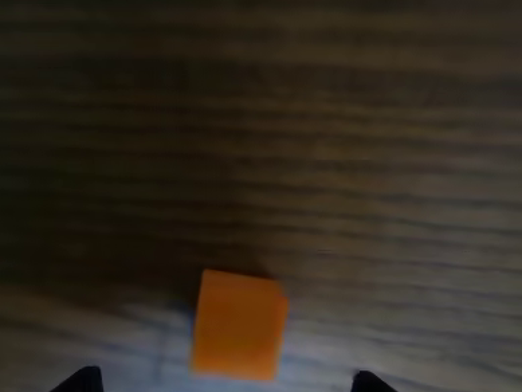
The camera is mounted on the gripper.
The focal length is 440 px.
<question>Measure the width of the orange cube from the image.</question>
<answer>0.026 metres</answer>
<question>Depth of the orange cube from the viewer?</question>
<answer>0.132 metres</answer>
